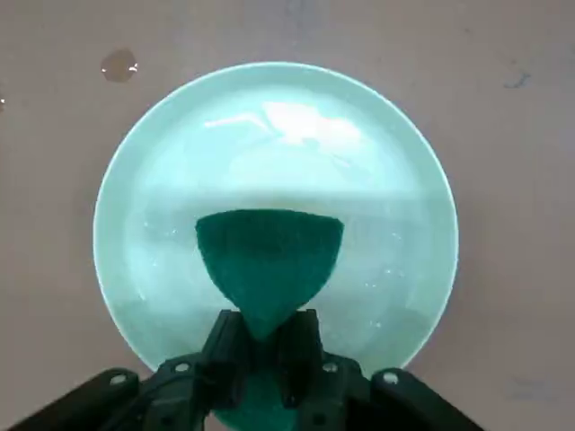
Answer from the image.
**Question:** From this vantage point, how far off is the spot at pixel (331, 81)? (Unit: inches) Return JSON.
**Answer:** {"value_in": 6.6}

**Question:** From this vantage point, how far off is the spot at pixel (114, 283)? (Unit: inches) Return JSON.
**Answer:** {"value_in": 7.3}

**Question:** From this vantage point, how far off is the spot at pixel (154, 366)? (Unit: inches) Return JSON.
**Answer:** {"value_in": 7.3}

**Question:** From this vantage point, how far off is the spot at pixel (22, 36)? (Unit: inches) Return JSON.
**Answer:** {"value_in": 7.0}

